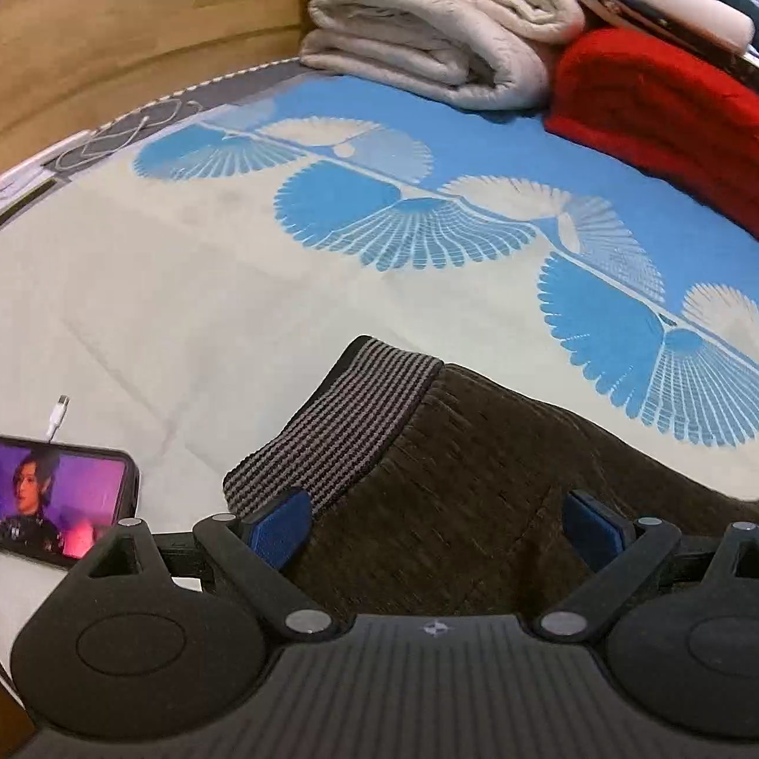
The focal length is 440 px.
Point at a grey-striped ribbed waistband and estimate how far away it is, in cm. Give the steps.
Position in the image: (346, 432)
Opposite edges: (303, 404), (372, 469)
Span in pixels = sqrt((372 - 303)^2 + (469 - 404)^2) = 95 px
Real span ≈ 3.9 cm
Depth = focal length * real span / span in pixels = 440 * 3.9 / 95 = 18.1 cm
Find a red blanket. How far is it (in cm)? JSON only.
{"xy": [684, 122], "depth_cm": 52.5}
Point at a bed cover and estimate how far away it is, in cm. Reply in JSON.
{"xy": [392, 222], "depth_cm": 38.1}
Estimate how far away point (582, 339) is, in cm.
33.0
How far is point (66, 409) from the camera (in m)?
0.213
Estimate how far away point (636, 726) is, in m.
0.035
